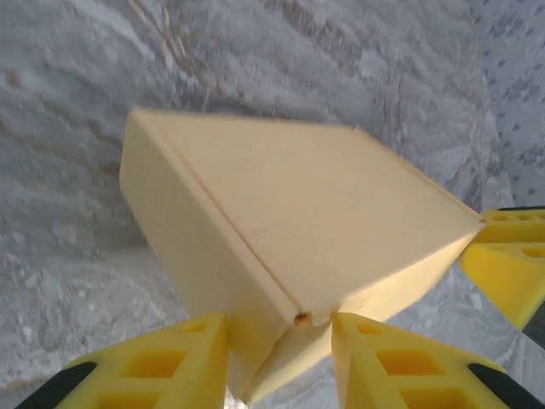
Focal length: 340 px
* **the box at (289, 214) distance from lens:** 110 mm
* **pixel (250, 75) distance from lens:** 215 mm
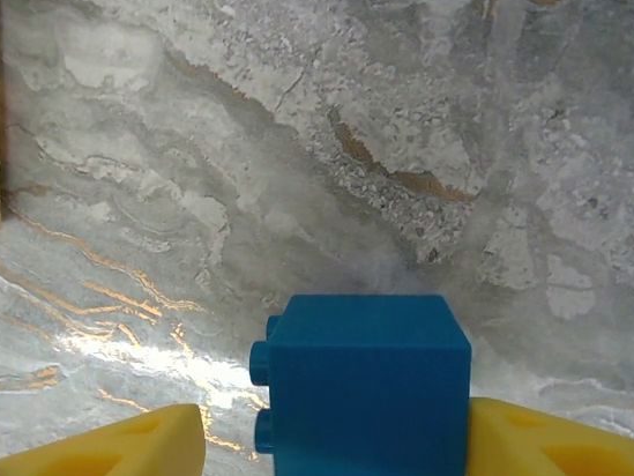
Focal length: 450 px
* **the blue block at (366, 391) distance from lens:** 83 mm
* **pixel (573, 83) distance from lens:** 101 mm
